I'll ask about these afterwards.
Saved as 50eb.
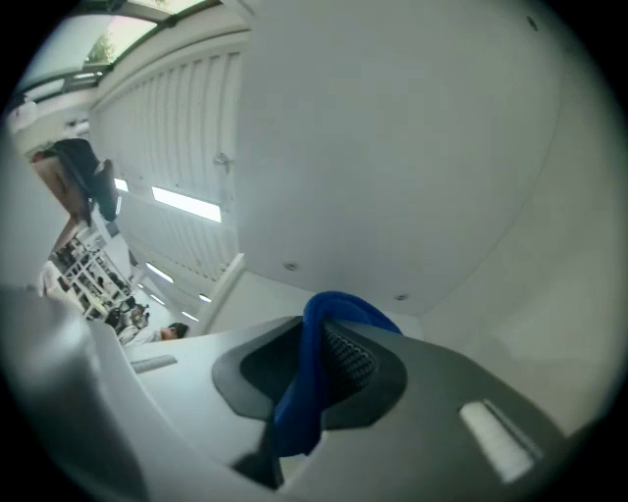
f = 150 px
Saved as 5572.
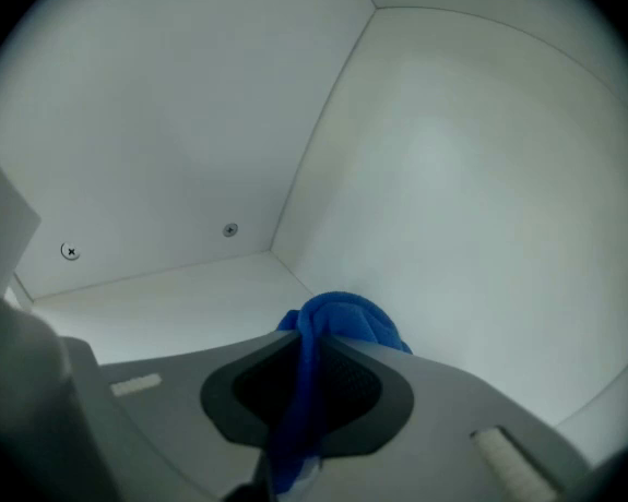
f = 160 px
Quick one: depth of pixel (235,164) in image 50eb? 9.0 cm
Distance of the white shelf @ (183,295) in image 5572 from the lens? 11.3 cm
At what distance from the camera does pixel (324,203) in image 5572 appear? 14.8 cm
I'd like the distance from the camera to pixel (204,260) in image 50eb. 243.0 cm
